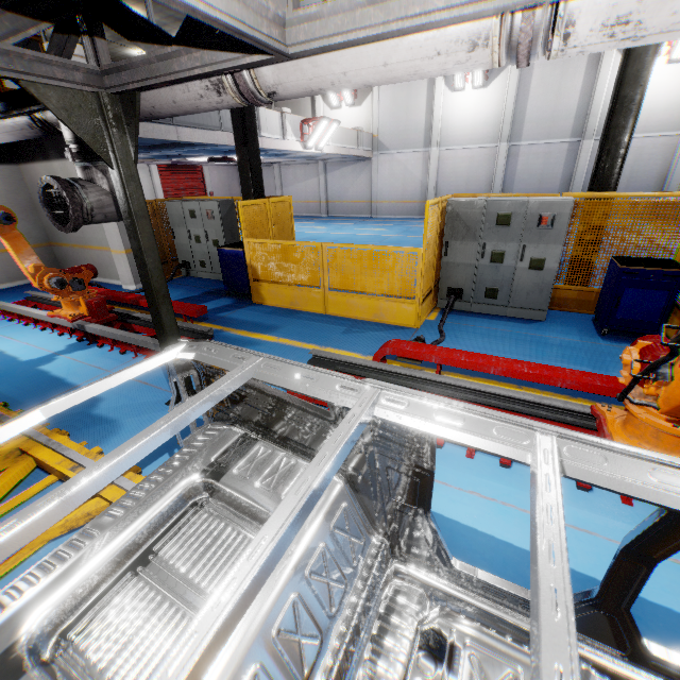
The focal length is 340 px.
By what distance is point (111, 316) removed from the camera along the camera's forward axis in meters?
6.49

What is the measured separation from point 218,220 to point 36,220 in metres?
6.12

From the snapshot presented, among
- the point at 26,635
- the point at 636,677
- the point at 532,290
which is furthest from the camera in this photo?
the point at 532,290

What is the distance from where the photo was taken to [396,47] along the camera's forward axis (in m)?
2.12

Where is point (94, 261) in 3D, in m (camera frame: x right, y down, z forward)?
(-7.34, -2.33, 10.14)

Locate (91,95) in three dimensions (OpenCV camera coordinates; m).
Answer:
(-2.21, -2.18, 3.03)

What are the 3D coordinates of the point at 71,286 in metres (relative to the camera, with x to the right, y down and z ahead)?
(-5.00, -1.00, 6.34)

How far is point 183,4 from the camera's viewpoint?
1596 millimetres

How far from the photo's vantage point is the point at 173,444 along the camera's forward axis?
3.81 m

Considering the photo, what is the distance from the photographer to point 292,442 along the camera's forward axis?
83.8 inches

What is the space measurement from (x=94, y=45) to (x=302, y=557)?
4362mm

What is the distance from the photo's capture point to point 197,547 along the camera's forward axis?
174cm

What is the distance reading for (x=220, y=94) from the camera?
2.82 m

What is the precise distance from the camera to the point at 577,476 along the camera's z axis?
1038 mm

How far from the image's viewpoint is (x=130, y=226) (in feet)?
11.6

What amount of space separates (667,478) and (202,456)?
82.9 inches

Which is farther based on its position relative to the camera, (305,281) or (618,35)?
(305,281)

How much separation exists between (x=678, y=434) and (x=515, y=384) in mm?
2069

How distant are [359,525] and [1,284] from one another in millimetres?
13047

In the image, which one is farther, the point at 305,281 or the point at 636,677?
the point at 305,281

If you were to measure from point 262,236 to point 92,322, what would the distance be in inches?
154

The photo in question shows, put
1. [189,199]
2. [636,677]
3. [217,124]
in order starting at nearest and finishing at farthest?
1. [636,677]
2. [189,199]
3. [217,124]

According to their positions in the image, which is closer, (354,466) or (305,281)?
(354,466)
